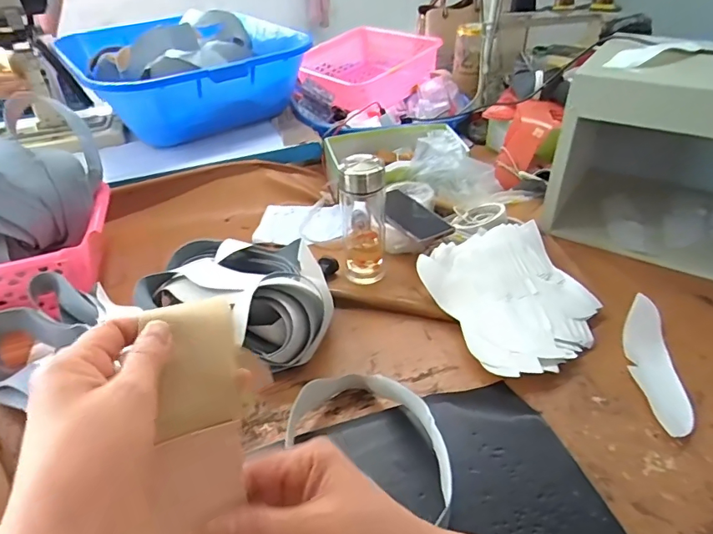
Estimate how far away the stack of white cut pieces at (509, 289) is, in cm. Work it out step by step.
Edges: (460, 243), (558, 372)
Actual size ~ 23.9 cm
Apparent size = sqrt((558 - 460)**2 + (372 - 243)**2) = 162 px
Focal length ~ 470 px
Distance = focal length * actual size / apparent size = 470 * 23.9 / 162 = 69.3 cm
